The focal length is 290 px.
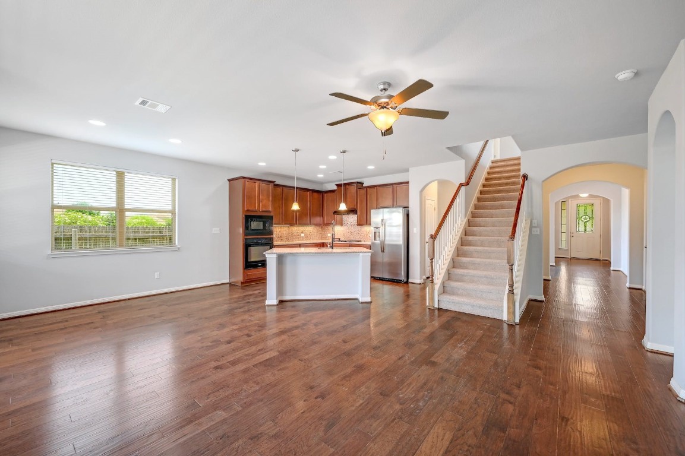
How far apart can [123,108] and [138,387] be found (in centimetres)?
304

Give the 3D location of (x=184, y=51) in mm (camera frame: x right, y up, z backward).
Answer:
(-1259, 1408, -2287)

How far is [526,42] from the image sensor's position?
217cm

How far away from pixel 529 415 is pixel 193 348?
10.3 feet

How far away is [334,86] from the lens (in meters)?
2.82

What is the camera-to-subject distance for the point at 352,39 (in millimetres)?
2135

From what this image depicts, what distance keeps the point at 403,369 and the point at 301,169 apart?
5370mm

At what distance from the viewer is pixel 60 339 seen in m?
3.38

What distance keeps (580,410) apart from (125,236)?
21.7 feet

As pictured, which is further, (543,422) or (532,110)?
(532,110)

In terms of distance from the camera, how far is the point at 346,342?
327 cm

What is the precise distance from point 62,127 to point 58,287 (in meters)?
2.45

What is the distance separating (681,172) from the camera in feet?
7.36

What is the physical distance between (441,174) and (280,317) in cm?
450

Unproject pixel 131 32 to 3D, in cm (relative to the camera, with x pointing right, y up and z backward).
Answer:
(-152, 141, -207)

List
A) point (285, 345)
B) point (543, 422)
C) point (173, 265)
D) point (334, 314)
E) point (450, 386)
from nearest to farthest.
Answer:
1. point (543, 422)
2. point (450, 386)
3. point (285, 345)
4. point (334, 314)
5. point (173, 265)

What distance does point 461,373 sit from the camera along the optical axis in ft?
8.51

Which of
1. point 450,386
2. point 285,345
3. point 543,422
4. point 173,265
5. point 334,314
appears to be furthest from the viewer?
point 173,265

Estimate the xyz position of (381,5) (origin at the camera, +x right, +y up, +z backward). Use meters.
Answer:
(0.25, 1.41, -1.82)

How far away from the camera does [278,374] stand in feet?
8.44

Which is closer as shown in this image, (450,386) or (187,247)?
(450,386)

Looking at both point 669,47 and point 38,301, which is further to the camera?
point 38,301

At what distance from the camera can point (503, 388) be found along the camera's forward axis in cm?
235
